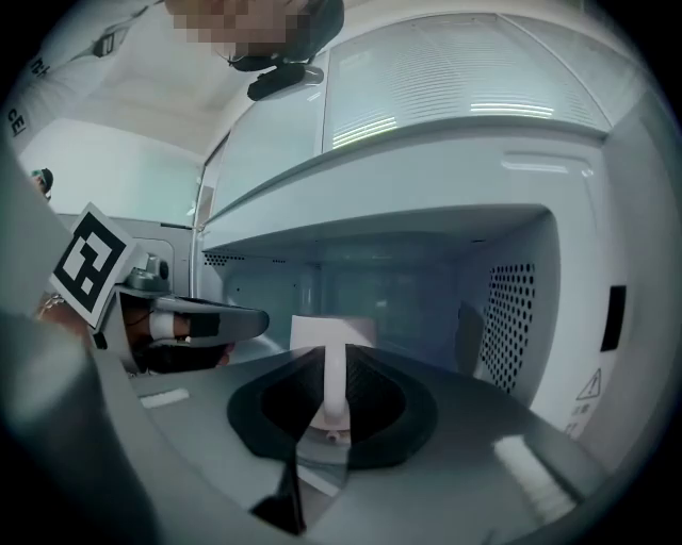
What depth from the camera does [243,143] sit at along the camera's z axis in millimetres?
979

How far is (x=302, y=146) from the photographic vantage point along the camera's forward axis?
603 millimetres

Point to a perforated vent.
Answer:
(514, 319)

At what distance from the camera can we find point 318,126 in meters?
0.58

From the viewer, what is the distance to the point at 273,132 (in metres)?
0.75

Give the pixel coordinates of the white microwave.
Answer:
(448, 129)

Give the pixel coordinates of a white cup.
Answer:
[331,330]

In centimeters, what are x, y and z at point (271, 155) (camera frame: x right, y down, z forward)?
(-38.2, -61.7, 72.3)

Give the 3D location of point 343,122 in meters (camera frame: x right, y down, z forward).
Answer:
(0.008, -0.587, 0.510)

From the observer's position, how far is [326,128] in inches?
21.73

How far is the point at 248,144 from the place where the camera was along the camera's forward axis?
3.009 feet

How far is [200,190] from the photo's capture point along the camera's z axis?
177.2 cm

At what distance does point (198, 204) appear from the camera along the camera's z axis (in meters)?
1.78
